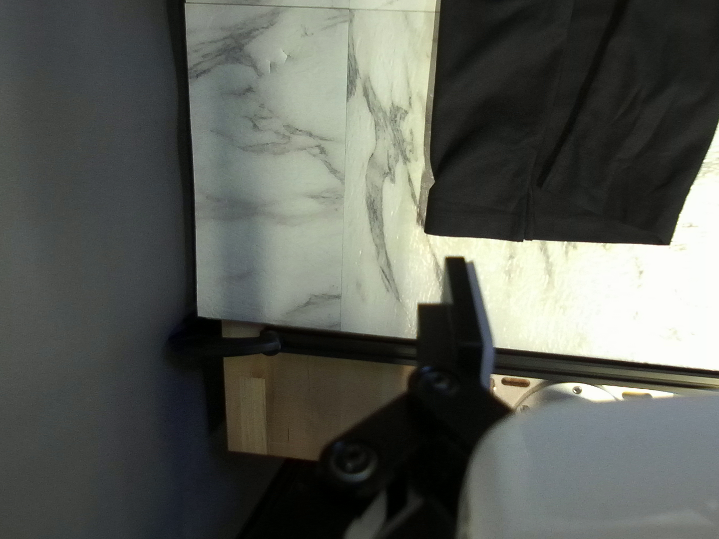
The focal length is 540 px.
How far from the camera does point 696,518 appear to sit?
0.190ft

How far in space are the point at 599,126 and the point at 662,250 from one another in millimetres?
130

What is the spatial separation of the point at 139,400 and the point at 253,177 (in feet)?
0.793

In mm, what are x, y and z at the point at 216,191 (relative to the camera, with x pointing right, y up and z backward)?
(-143, 78, -558)

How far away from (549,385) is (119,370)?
1.345 ft

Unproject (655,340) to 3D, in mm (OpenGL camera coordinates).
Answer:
(287, -68, -502)

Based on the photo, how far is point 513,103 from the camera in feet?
1.540

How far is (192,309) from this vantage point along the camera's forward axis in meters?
0.599

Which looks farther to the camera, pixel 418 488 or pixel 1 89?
pixel 1 89

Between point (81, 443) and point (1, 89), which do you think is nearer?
point (1, 89)

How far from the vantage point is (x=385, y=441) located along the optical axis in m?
0.095

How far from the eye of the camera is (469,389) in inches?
3.88

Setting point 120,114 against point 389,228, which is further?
point 389,228

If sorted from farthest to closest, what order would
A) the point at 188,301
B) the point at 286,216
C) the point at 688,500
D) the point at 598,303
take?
1. the point at 188,301
2. the point at 286,216
3. the point at 598,303
4. the point at 688,500

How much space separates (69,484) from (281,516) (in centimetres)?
44.5

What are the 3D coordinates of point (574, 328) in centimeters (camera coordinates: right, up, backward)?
(21.1, -5.8, -51.6)

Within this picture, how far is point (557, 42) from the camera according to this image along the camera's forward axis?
1.484ft

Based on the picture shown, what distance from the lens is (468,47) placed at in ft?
1.534

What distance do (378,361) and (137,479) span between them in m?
0.259

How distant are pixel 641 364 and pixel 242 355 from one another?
39.8 cm

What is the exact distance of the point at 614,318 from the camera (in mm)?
505

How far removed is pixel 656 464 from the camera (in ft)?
0.211

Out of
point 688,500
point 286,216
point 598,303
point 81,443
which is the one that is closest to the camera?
point 688,500
